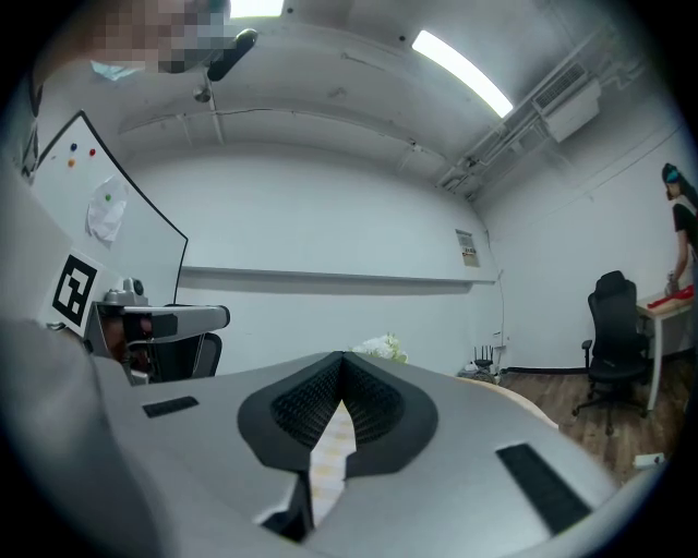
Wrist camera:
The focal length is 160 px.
Q: Estimate how far from the lens the point at x=237, y=337 is. Use a full sentence.
A: The camera's distance to the point at x=237, y=337 comes out to 1.2 m.
Q: Which is the closer of the two, the point at x=454, y=192 or the point at x=420, y=211? Use a full sentence.
A: Between the point at x=454, y=192 and the point at x=420, y=211, the lens is nearest to the point at x=420, y=211.
Q: Depth estimate for the point at x=411, y=167, please. Use a full sentence.
A: Seen from the camera, the point at x=411, y=167 lies at a depth of 1.9 m.
Q: Distance from camera to the point at x=319, y=273: does it exceed 2 m? (yes/no)
A: no
Q: In this picture, how far from the camera is the point at x=214, y=146? Use a full sentence.
A: By my estimate, the point at x=214, y=146 is 1.3 m from the camera.
Q: Determine whether the point at x=353, y=274 is positioned at a distance of less than 2.5 m from the camera. (yes/no)
A: yes
Q: how far is it the point at x=420, y=211 to the point at x=214, y=146
Use a full sentence.
A: The vector from the point at x=420, y=211 to the point at x=214, y=146 has a length of 2.6 m.
Q: If you measured straight from the point at x=411, y=167 to the point at x=319, y=273 with a ruler, what would you get? Use a full sentence.
A: The actual distance between the point at x=411, y=167 and the point at x=319, y=273 is close to 1.9 m.
